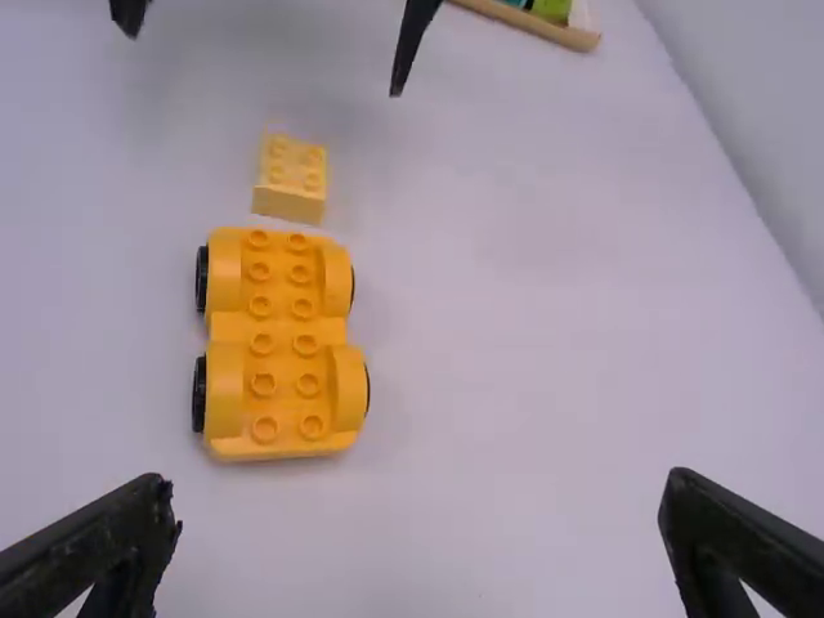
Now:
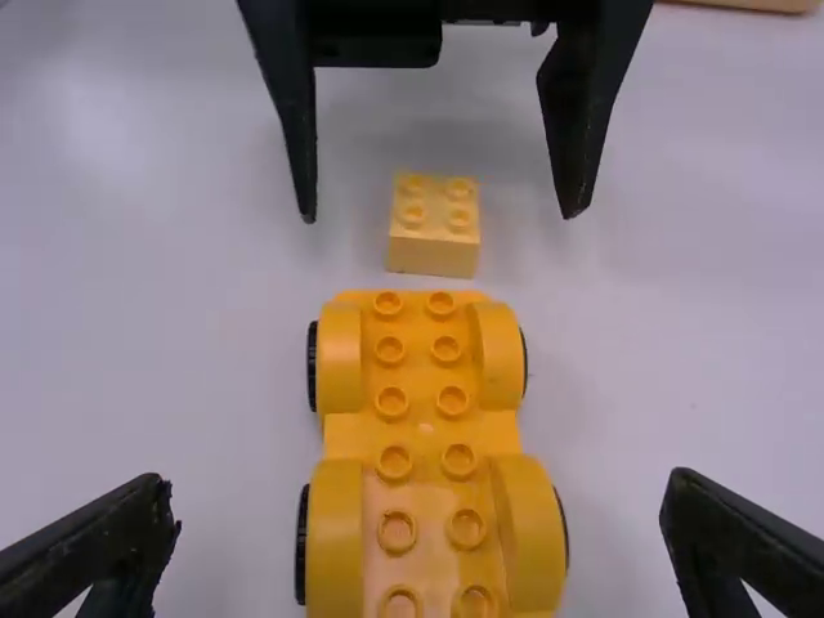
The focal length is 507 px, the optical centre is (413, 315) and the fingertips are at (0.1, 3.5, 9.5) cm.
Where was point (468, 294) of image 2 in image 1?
[316, 237]
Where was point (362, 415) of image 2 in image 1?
[239, 313]
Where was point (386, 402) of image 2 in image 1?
[257, 306]
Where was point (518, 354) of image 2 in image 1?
[348, 282]
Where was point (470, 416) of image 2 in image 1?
[314, 319]
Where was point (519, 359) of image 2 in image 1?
[349, 286]
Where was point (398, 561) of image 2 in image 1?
[264, 402]
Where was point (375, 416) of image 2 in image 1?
[249, 314]
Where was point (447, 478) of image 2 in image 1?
[297, 355]
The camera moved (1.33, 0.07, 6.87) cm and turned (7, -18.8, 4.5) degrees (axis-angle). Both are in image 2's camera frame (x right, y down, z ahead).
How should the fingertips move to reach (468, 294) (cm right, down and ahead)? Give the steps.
Same point in image 1: (316, 237)
Lens distortion: small
With the camera's turn undone = (316, 237) rotated by (-7, 18.8, -4.5) degrees = (481, 302)
Parallax in x = 481 - 468 = 13 px
Pixels from centre = 481 - 413 = 68 px
Depth = (focal length * move right - pixels from centre * move ahead) / parallax = (507 * 1.33 - 68 * 6.87) / 13 = (674.31 - 467.16) / 13 = 207.15 / 13 = 15.9 cm
Right of the camera = (x - centre x) * depth / focal length = (468 - 413) * 15.9 / 507 = 1.7 cm
Down from the camera = (y - centre y) * depth / focal length = (294 - 315) * 15.9 / 507 = -0.7 cm
Offset = (right, down, depth) - fingertips = (1.7, -0.7, 15.9) - (0.1, 3.5, 9.5) = (1.6, -4.2, 6.4) cm
Between the fingers? no
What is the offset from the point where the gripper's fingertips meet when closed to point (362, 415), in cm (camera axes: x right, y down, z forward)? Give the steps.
Same point in image 1: (239, 313)
Lens distortion: small
With the camera's turn undone = (239, 313) rotated by (-7, 18.8, -4.5) degrees = (414, 381)
Parallax in x = 414 - 362 = 52 px
Pixels from centre = 414 - 413 = 1 px
Depth = (focal length * move right - pixels from centre * move ahead) / parallax = (507 * 1.33 - 1 * 6.87) / 52 = (674.31 - 6.87) / 52 = 667.44 / 52 = 12.8 cm
Right of the camera = (x - centre x) * depth / focal length = (362 - 413) * 12.8 / 507 = -1.3 cm
Down from the camera = (y - centre y) * depth / focal length = (415 - 315) * 12.8 / 507 = 2.5 cm
Offset = (right, down, depth) - fingertips = (-1.3, 2.5, 12.8) - (0.1, 3.5, 9.5) = (-1.4, -1.0, 3.3) cm
Between the fingers? no
